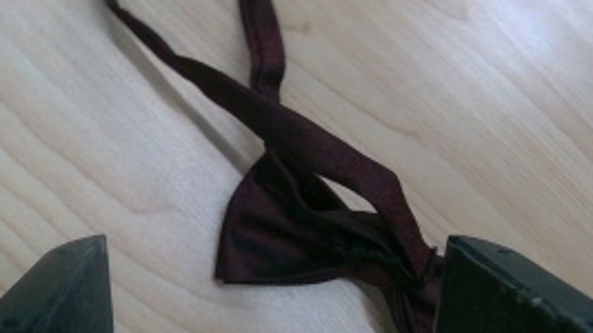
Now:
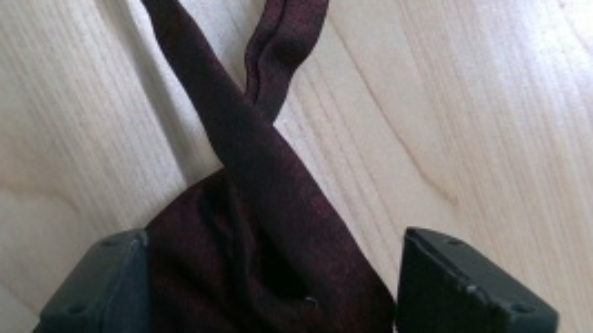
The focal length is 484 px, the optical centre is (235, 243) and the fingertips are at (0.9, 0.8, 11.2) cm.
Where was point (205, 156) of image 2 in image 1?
[248, 154]
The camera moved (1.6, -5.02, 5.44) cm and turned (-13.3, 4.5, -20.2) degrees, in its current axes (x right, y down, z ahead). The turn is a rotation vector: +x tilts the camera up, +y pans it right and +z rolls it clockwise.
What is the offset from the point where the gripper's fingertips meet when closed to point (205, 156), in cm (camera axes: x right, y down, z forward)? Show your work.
Same point in image 1: (248, 154)
Lens distortion: small
Without the rotation = (248, 154) rotated by (13.3, -4.5, 20.2) degrees = (263, 37)
Disparity in y = 37 - 156 = -119 px
Pixels from centre = 37 - 243 = -206 px
Depth = (focal length × move down - pixels from centre × move ahead) / disparity = (484 × (-5.02) - (-206) × 5.44) / (-119) = (-2429.68 - (-1120.64)) / (-119) = -1309.04 / (-119) = 11.0 cm
Right of the camera = (x - centre x) × depth / focal length = (205 - 235) × 11.0 / 484 = -0.7 cm
Down from the camera = (y - centre y) × depth / focal length = (156 - 243) × 11.0 / 484 = -2.0 cm
From the fingertips = (right, down, depth) - fingertips = (-0.7, -2.0, 11.0) - (0.9, 0.8, 11.2) = (-1.6, -2.8, -0.2) cm
Between the fingers? no
